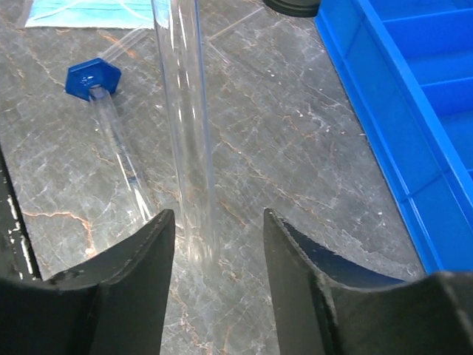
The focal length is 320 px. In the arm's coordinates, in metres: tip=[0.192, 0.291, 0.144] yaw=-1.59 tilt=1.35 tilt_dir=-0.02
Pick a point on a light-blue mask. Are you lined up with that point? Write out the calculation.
Light-blue mask: at (105, 14)
Spot straight below the gripper: (219, 269)
Error right in the image ≈ -0.146 m
Error up in the image ≈ 0.312 m
Image right, in the arm's axes = (cos(yaw), sin(yaw)) = (cos(-1.59), sin(-1.59)) = (-0.019, -1.000)
Image up, in the arm's axes = (-sin(yaw), cos(yaw)) = (1.000, -0.019)
Move = error right × image right + error up × image up = -0.146 × (-0.019, -1.000) + 0.312 × (1.000, -0.019) = (0.315, 0.140) m
Target = tip + move = (0.192, 0.291) + (0.315, 0.140) = (0.507, 0.431) m
Distance to move = √(0.315² + 0.140²) = 0.345 m
Lined up (within 0.02 m)? 0.345 ≥ 0.02, so no
